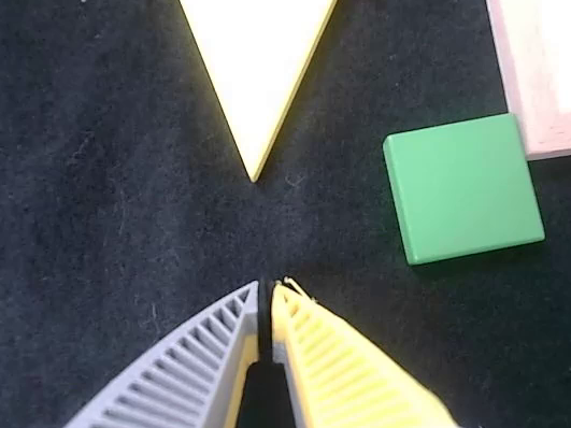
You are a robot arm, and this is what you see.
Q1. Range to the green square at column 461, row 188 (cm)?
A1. The camera sees the green square at column 461, row 188 at a depth of 12.5 centimetres.

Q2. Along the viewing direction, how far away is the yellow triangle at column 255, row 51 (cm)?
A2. Relative to the camera, the yellow triangle at column 255, row 51 sits at a depth of 13.8 centimetres.

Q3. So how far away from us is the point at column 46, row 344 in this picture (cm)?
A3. Measured from the camera, the point at column 46, row 344 is 13.3 centimetres away.

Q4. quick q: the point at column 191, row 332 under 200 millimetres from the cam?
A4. yes

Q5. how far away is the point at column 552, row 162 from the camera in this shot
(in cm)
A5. Seen from the camera, the point at column 552, row 162 lies at a depth of 13.4 centimetres.

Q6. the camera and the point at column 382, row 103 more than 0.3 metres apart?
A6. no

